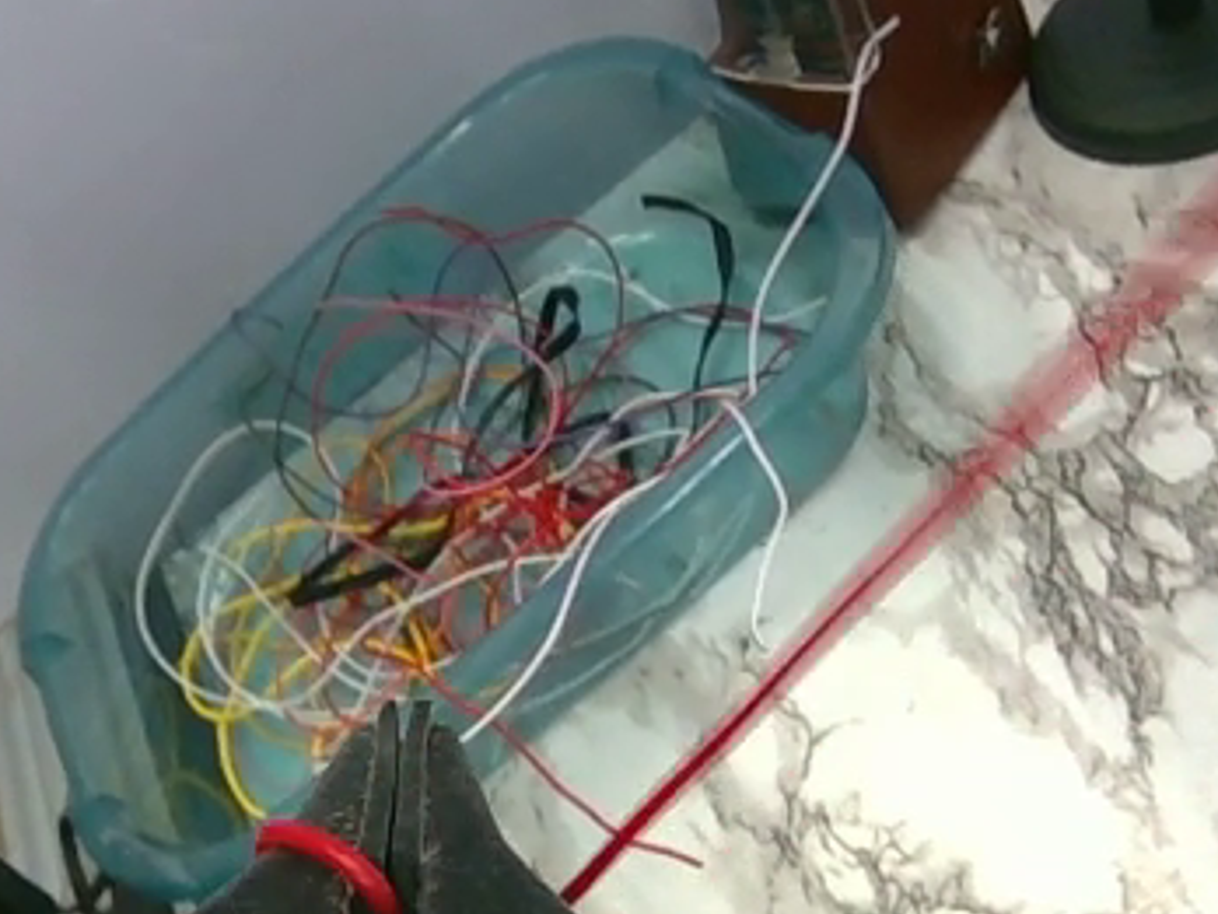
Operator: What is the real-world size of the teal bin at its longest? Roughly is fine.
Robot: close to 363 millimeters
